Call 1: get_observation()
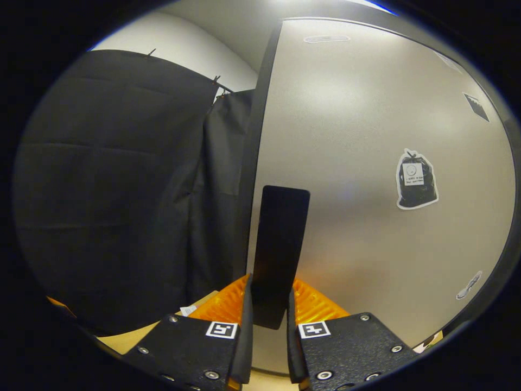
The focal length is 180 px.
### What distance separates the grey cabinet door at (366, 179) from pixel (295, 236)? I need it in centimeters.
about 6.9 cm

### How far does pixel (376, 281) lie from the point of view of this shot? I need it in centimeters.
about 10.2 cm

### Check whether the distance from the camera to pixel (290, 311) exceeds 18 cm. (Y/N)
N

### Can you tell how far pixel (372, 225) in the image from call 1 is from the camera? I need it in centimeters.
about 10.5 cm

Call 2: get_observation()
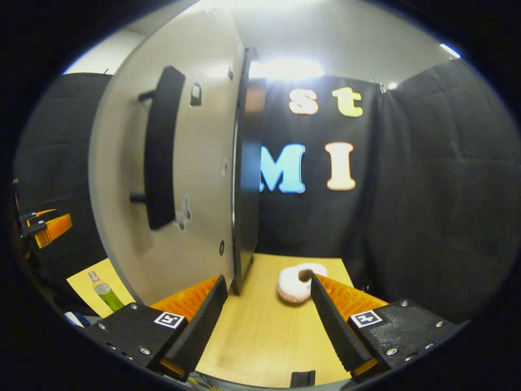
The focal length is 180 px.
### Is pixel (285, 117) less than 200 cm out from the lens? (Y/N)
Y

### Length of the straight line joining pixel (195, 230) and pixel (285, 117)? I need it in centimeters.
about 93.1 cm

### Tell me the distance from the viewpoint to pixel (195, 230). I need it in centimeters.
about 22.3 cm

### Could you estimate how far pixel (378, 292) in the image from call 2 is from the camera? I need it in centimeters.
about 58.6 cm

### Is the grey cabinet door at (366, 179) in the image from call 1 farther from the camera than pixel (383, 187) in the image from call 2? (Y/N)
N

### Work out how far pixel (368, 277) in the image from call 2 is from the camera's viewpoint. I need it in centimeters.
about 71.5 cm

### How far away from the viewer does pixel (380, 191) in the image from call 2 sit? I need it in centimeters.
about 72.2 cm

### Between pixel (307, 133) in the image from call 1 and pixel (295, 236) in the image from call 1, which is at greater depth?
pixel (307, 133) in the image from call 1

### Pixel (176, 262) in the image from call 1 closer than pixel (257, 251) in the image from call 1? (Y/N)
N

